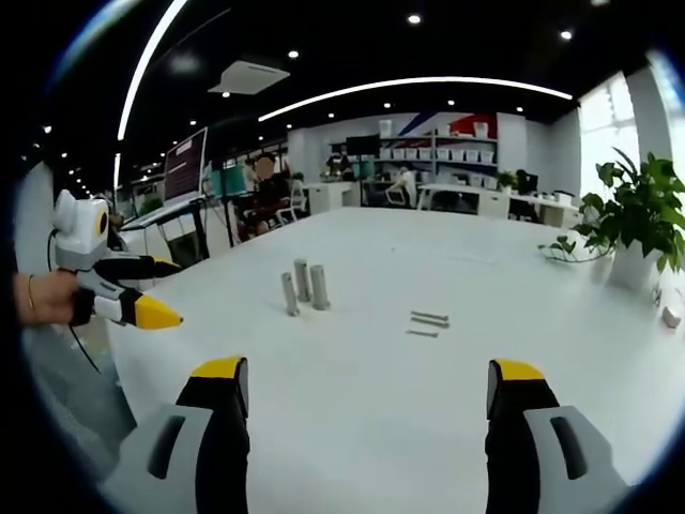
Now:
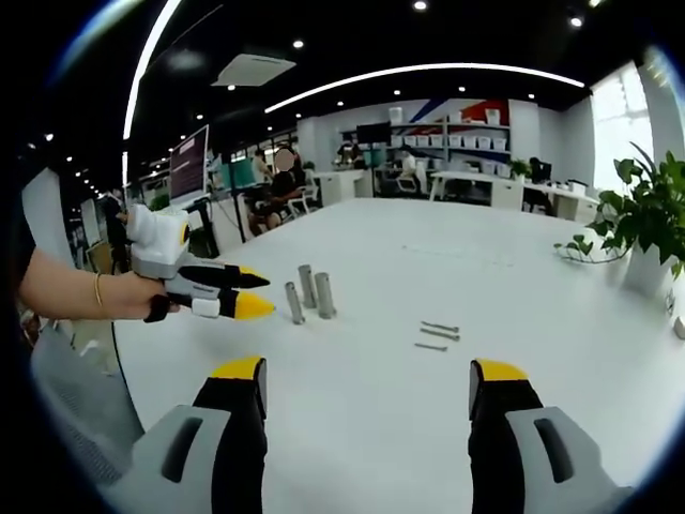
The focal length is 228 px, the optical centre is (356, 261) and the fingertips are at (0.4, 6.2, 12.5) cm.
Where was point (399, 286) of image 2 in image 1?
[390, 282]
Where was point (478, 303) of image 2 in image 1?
[466, 296]
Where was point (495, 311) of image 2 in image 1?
[482, 303]
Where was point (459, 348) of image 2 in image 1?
[450, 335]
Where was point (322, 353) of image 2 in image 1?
[317, 341]
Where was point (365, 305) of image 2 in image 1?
[357, 298]
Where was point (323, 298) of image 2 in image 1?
[318, 290]
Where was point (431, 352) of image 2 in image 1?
[422, 338]
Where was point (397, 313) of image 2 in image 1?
[388, 305]
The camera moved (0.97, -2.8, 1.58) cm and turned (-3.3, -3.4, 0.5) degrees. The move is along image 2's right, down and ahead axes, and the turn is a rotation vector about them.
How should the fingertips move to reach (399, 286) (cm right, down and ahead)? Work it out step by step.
Match in image 1: (390, 282)
Lens distortion: small
With the camera's turn undone = (390, 282) rotated by (3.3, 3.4, -0.5) degrees = (404, 269)
Parallax in y = 269 - 286 = -17 px
Pixels from centre = 269 - 261 = 8 px
Depth = (focal length · move down - pixels from centre · move ahead) / parallax = (228 · (-2.8) - 8 · 1.58) / (-17) = (-638.4 - 12.64) / (-17) = -651.04 / (-17) = 38.3 cm
Right of the camera ≈ 7.4 cm
Down from the camera ≈ 4.2 cm
Offset = (right, down, depth) - fingertips = (7.4, 4.2, 38.3) - (0.4, 6.2, 12.5) = (7.0, -2.0, 25.8) cm
Would the fingertips close on that exact spot? no
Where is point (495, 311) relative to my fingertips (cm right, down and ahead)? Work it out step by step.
Match in image 1: (482, 303)
Lens distortion: too large to triangulate
Estimated depth ≈ 28.7 cm
Right of the camera ≈ 20.5 cm
Down from the camera ≈ 7.3 cm
Offset = (right, down, depth) - fingertips = (20.5, 7.3, 28.7) - (0.4, 6.2, 12.5) = (20.1, 1.1, 16.2) cm
Would the fingertips close on that exact spot? no
